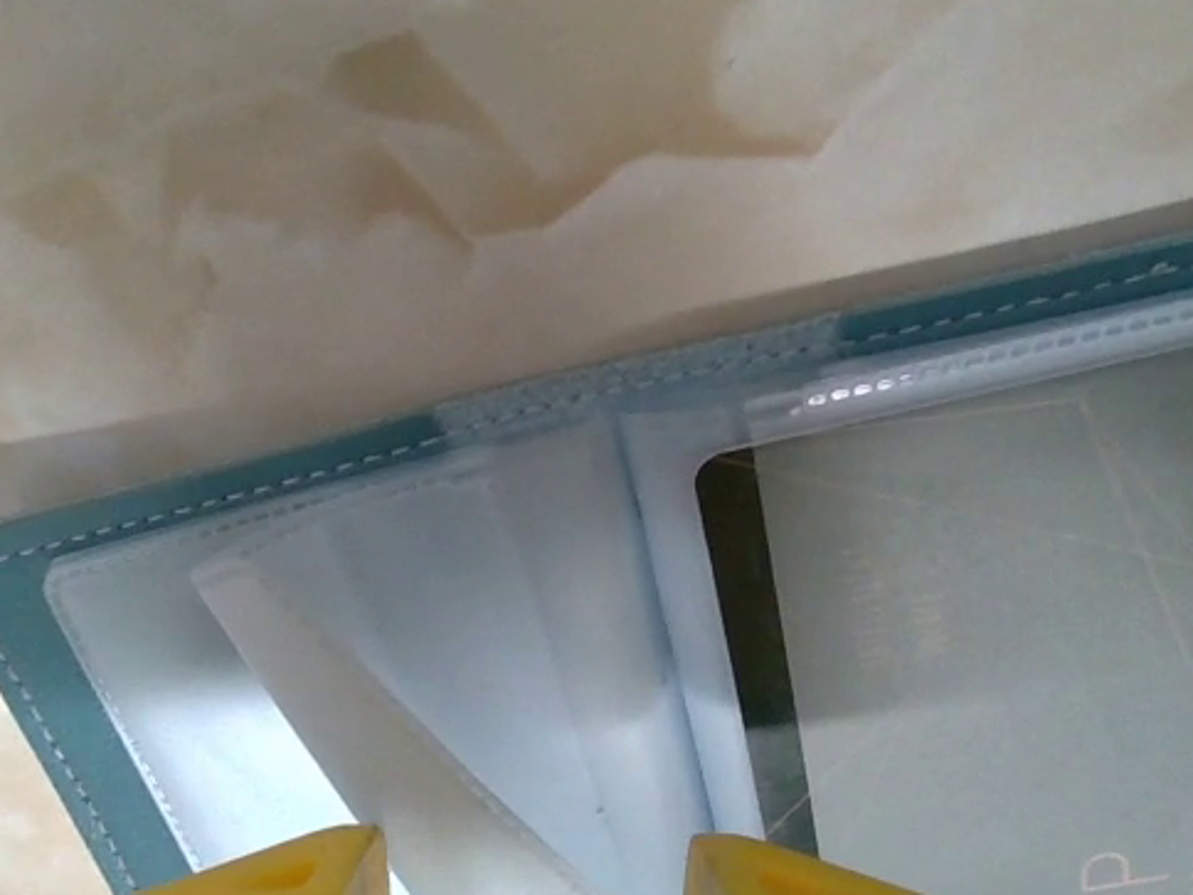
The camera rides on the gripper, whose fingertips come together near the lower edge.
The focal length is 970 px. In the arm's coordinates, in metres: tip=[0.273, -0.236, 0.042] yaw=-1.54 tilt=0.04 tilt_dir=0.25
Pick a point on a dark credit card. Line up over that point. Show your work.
Dark credit card: at (1016, 662)
Going straight down, the gripper lands at: (538, 739)
Error right in the image ≈ 0.053 m
Error up in the image ≈ 0.011 m
Image right, in the arm's axes = (cos(yaw), sin(yaw)) = (cos(-1.54), sin(-1.54)) = (0.031, -1.000)
Image up, in the arm's axes = (-sin(yaw), cos(yaw)) = (1.000, 0.031)
Move = error right · image right + error up · image up = 0.053 · (0.031, -1.000) + 0.011 · (1.000, 0.031) = (0.013, -0.053) m
New position = tip + move = (0.273, -0.236) + (0.013, -0.053) = (0.286, -0.289) m
Length of the move = √(0.013² + (-0.053)²) = 0.055 m
Lined up to begin with (within 0.02 m)? 0.055 ≥ 0.02, so no
